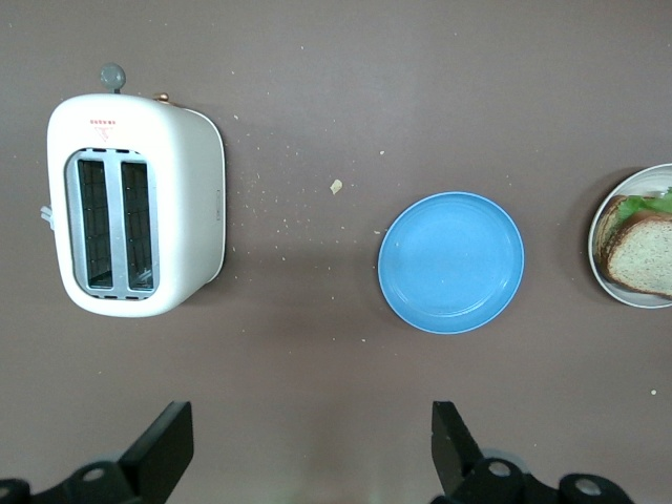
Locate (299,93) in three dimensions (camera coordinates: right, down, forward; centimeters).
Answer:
(-5.1, -21.0, 52.4)

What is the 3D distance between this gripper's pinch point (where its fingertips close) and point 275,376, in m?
0.472

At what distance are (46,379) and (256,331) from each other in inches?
13.09

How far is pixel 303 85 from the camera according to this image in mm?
522

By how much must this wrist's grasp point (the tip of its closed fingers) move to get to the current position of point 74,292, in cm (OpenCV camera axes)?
(-25.9, -2.6, 24.6)

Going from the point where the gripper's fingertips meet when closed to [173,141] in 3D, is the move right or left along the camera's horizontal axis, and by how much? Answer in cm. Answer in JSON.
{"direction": "left", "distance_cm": 14.8}

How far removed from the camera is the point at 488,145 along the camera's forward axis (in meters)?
0.539

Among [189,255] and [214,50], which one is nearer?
[189,255]

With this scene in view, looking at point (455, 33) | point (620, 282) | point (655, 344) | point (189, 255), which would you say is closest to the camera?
point (189, 255)

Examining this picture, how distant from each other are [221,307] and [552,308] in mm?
482

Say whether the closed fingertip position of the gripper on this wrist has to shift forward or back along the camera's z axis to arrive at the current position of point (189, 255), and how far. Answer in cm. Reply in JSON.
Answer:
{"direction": "forward", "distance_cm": 26.0}

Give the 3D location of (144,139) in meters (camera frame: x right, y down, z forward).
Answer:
(-0.183, -0.110, 0.380)

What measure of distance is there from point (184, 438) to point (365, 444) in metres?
0.557

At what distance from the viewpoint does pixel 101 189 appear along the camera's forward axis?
437 mm

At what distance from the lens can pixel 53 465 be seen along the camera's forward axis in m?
0.646

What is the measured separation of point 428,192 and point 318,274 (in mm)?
190

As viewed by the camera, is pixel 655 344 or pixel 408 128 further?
pixel 655 344

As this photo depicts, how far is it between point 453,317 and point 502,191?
0.188 meters

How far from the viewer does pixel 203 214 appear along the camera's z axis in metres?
0.460

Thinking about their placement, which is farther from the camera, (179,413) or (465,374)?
(465,374)

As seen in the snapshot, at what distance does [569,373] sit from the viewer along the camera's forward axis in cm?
61.3

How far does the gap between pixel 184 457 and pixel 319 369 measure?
1.569 ft

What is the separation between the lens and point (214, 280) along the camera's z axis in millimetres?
579

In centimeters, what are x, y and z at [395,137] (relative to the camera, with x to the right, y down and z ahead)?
(7.4, -15.7, 53.7)

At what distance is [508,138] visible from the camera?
0.537 m

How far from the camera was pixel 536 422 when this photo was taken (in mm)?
631

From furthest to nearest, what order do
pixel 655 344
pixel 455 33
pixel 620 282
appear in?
pixel 655 344 > pixel 620 282 > pixel 455 33
